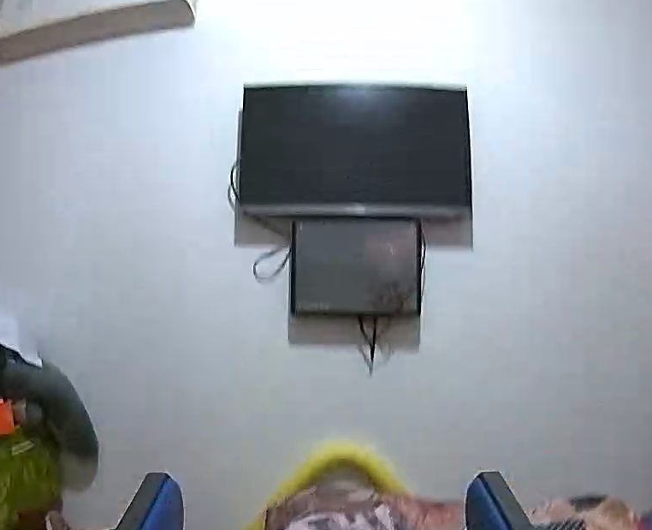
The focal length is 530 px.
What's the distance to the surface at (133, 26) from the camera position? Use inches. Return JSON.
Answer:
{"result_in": 68.3}
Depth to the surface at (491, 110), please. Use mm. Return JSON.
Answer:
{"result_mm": 1688}
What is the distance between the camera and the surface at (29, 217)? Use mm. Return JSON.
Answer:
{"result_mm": 1701}
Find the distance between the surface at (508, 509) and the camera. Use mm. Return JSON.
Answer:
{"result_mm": 94}
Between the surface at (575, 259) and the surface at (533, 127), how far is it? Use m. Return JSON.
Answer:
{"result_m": 0.472}
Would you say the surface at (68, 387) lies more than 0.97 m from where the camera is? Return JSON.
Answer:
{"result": true}
